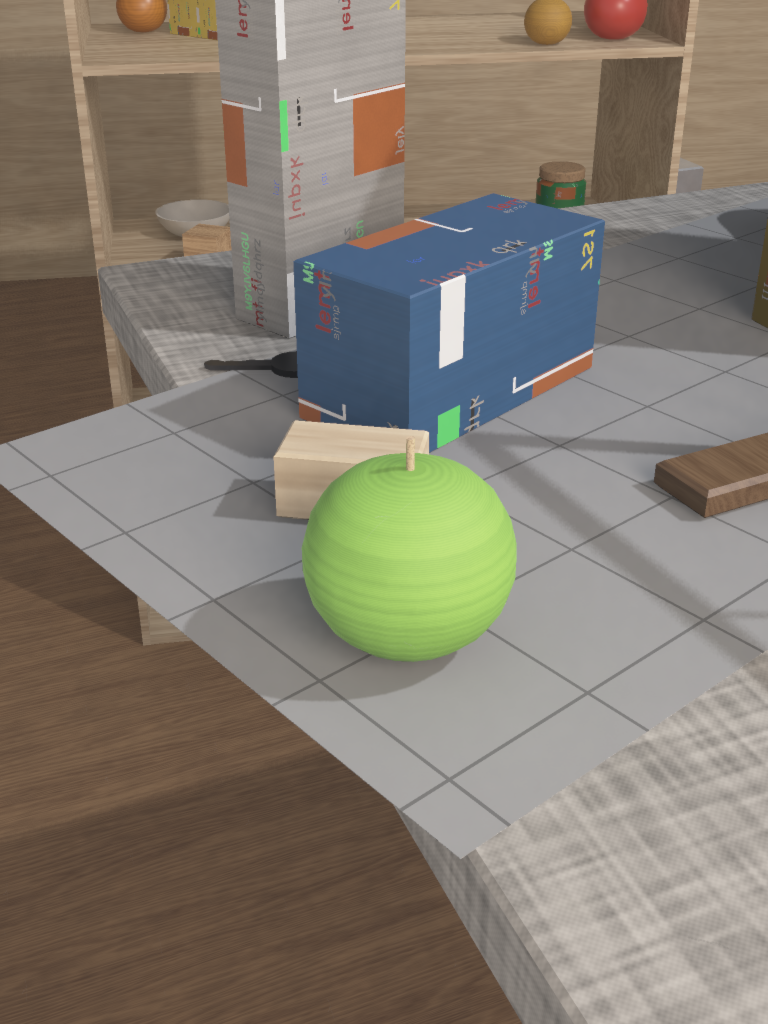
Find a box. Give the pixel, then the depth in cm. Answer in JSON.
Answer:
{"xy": [447, 317], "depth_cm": 47.6}

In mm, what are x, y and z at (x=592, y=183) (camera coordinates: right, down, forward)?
(337, -532, 1983)

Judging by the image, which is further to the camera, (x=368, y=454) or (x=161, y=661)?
(x=161, y=661)

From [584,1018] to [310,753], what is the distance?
1452mm

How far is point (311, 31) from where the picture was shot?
21.50 inches

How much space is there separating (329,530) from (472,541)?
41 millimetres

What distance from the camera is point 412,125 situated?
331.3cm

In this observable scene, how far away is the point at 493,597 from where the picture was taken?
35.7 centimetres

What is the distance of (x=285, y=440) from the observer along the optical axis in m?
0.449

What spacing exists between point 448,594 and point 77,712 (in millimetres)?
1522

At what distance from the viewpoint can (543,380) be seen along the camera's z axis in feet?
1.786

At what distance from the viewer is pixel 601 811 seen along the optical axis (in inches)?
12.76

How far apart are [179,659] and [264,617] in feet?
4.981

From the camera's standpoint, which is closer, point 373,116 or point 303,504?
point 303,504

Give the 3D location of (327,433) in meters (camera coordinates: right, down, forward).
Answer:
(-0.021, -0.029, 0.454)

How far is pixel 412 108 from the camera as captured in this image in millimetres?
3291

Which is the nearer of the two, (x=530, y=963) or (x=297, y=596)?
(x=530, y=963)

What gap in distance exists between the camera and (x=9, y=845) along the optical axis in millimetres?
1548
